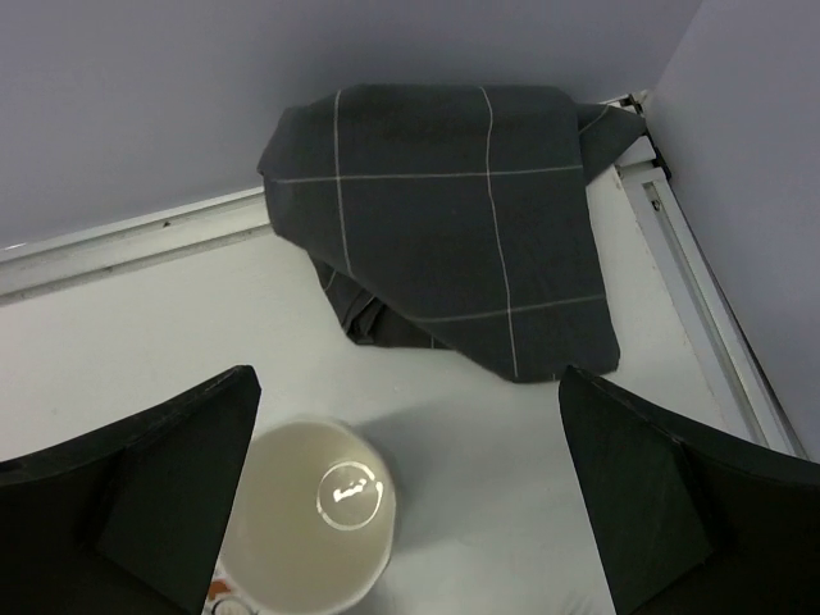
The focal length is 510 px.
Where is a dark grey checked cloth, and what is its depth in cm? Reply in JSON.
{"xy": [449, 218], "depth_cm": 31.4}
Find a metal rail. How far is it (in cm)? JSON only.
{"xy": [698, 309], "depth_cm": 34.9}
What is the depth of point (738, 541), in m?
0.07
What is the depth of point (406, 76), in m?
0.32
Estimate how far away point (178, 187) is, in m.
0.37
